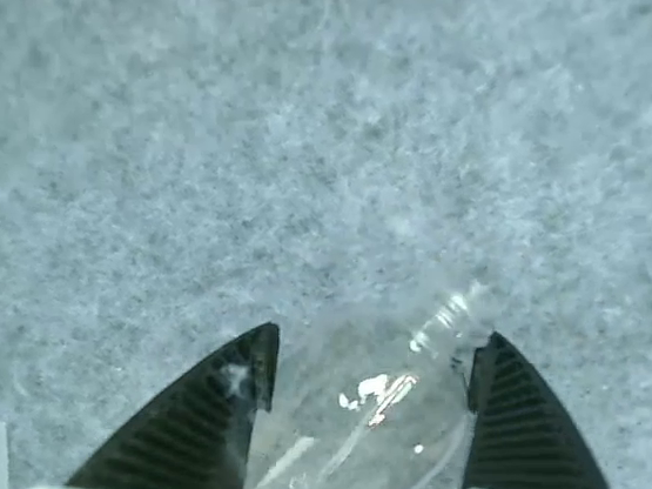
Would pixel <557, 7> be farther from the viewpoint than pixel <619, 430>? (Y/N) N
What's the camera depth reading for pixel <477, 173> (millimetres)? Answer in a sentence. It's 118 mm away.
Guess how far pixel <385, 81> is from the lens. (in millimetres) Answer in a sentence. The depth is 112 mm.
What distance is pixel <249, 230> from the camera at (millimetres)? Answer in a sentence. I'd estimate 127 mm.
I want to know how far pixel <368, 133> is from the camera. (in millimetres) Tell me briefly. Depth: 116 mm.
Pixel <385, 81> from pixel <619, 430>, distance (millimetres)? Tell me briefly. Close to 114 mm.
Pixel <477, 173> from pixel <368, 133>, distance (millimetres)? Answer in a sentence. It comes to 26 mm.
